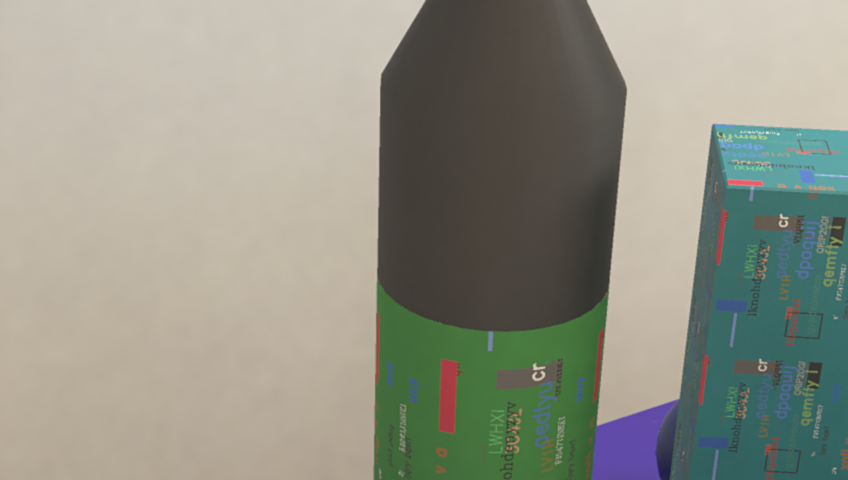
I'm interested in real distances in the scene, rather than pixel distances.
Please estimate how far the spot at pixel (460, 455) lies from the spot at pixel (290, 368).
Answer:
The direct distance between the spot at pixel (460, 455) and the spot at pixel (290, 368) works out to 41.1 cm.
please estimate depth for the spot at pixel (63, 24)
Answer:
The camera is separated from the spot at pixel (63, 24) by 82.9 cm.
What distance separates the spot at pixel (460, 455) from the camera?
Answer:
Looking through the camera, the spot at pixel (460, 455) is about 60.0 cm away.
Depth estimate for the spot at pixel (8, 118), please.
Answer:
In this image, the depth of the spot at pixel (8, 118) is roughly 83.4 cm.
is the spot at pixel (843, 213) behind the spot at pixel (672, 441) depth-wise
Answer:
no
